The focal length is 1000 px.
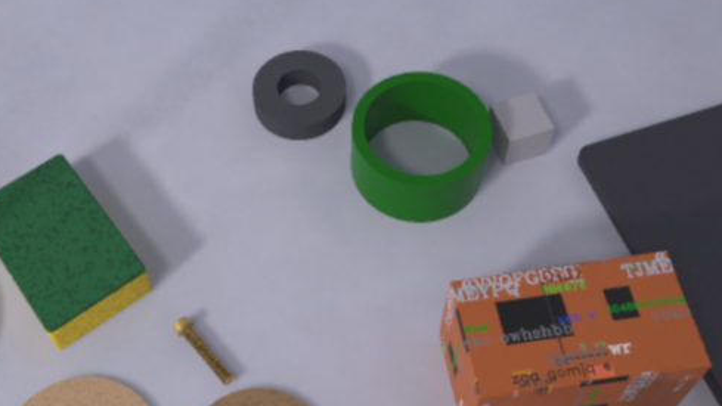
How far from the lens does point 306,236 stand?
0.683 m

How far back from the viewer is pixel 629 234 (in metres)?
0.677

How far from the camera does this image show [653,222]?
68.1 centimetres

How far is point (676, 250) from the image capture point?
67.1 centimetres

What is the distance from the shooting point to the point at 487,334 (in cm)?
56.9
